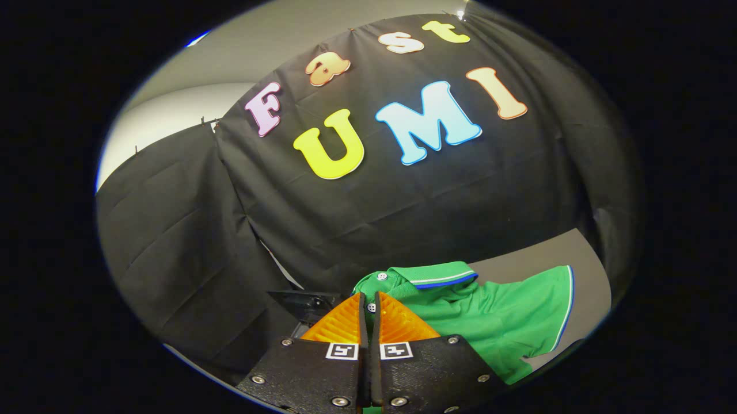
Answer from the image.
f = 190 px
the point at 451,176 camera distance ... 704 mm
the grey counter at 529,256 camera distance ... 266 mm
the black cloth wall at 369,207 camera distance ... 844 mm
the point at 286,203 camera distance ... 906 mm
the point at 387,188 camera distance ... 800 mm
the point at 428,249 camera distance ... 845 mm
